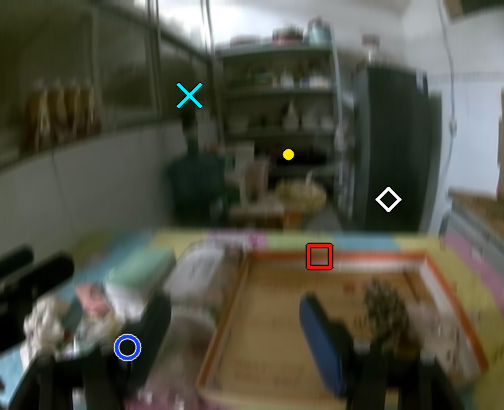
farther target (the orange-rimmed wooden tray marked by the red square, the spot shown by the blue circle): The orange-rimmed wooden tray marked by the red square
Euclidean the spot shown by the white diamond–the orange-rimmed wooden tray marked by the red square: 1.8m
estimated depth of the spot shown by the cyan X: 1.6m
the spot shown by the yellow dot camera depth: 2.0m
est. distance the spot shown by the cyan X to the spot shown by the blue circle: 1.8m
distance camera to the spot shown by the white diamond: 1.8m
